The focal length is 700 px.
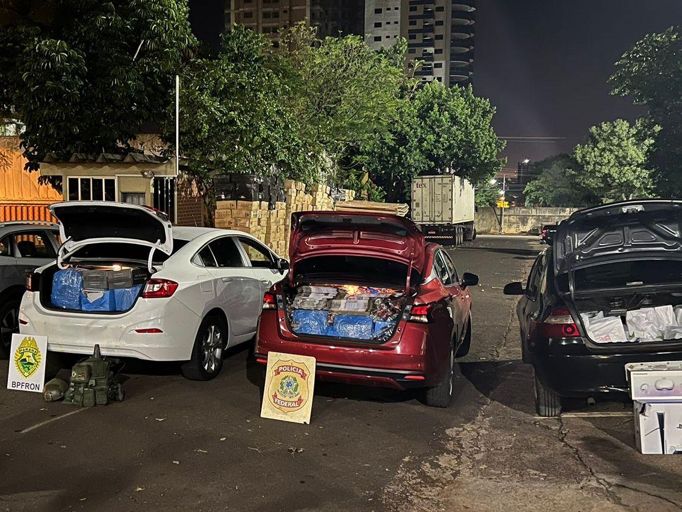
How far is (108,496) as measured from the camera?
450 centimetres

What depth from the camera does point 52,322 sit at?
705cm

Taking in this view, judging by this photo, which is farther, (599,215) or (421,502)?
(599,215)

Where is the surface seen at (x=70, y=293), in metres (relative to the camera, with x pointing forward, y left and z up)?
(7.27, 2.86, -0.39)

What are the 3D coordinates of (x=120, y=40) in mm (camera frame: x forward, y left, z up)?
(15776, 5009, 4907)

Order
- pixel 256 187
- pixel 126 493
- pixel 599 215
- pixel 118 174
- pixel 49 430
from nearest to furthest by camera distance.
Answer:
pixel 126 493 → pixel 49 430 → pixel 599 215 → pixel 118 174 → pixel 256 187

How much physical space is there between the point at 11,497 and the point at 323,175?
32.4m

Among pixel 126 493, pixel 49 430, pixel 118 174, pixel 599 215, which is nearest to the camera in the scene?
pixel 126 493

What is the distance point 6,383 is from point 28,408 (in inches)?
41.9

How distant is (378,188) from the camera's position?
170 feet

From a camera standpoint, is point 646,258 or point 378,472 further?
point 646,258

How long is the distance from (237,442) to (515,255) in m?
27.4

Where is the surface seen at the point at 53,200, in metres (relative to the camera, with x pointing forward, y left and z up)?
(23.36, 9.73, 1.89)

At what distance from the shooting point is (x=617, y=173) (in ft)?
232

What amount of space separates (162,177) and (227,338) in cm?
854

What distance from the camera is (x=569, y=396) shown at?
20.3ft

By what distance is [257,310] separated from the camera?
28.5 feet

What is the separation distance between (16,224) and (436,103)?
47.6 meters

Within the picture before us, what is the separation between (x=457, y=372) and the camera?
846cm

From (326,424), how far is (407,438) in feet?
2.49

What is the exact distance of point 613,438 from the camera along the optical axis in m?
5.92

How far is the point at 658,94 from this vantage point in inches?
1224

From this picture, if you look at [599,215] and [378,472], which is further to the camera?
[599,215]
